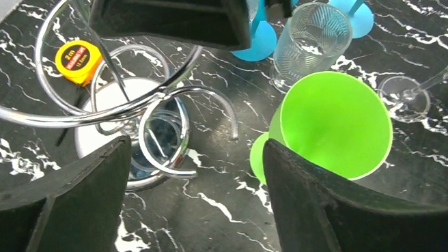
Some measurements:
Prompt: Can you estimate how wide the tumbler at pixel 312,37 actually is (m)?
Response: Maybe 0.063 m.

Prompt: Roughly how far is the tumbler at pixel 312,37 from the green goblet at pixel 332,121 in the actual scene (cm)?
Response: Around 12.2 cm, point to point.

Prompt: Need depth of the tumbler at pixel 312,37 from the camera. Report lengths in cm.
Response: It's roughly 34.4 cm from the lens.

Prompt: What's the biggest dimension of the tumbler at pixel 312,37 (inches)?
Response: Approximately 4.6 in.

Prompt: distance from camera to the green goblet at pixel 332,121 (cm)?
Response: 26.7 cm or so.

